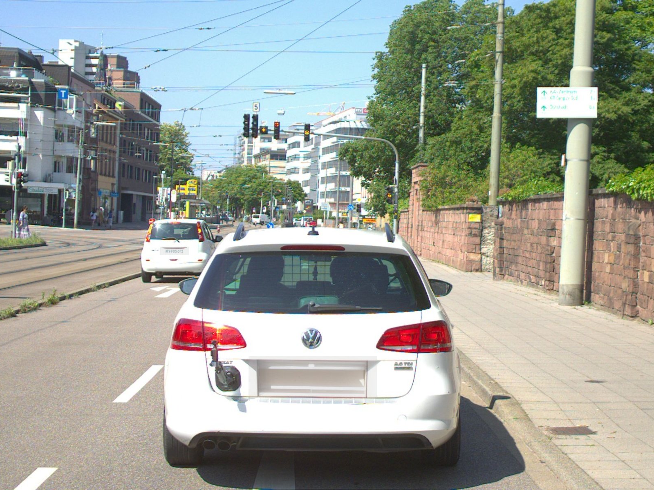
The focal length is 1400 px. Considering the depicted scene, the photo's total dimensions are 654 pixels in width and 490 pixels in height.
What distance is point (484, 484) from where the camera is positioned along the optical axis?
26.0ft

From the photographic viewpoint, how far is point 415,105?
74.4 m

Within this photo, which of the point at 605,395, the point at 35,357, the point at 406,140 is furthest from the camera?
the point at 406,140

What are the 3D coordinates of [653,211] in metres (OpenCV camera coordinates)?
(4.73, -0.48, 20.25)

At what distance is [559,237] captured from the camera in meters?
28.4

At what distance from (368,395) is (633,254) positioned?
1434 cm

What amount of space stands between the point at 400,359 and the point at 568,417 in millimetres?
3640

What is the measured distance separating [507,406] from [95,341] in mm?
7066

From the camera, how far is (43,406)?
1083cm

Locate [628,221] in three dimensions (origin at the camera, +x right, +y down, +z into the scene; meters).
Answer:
(4.70, -0.35, 21.78)

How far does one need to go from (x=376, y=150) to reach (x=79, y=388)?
2542 inches

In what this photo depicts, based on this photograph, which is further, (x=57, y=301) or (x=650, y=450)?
(x=57, y=301)

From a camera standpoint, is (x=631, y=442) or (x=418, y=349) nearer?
(x=418, y=349)

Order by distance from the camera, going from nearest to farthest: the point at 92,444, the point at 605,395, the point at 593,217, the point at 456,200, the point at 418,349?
1. the point at 418,349
2. the point at 92,444
3. the point at 605,395
4. the point at 593,217
5. the point at 456,200

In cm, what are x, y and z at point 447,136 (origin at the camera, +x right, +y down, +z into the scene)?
(610, -545, 7057)

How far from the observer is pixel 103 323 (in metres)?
18.9

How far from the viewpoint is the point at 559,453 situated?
8887 millimetres

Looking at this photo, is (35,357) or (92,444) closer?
(92,444)

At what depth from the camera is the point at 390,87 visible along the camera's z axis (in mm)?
79853

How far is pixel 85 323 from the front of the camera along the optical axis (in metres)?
19.4

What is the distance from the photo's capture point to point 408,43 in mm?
77280

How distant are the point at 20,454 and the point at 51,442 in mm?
495

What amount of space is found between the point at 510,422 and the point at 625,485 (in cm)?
252
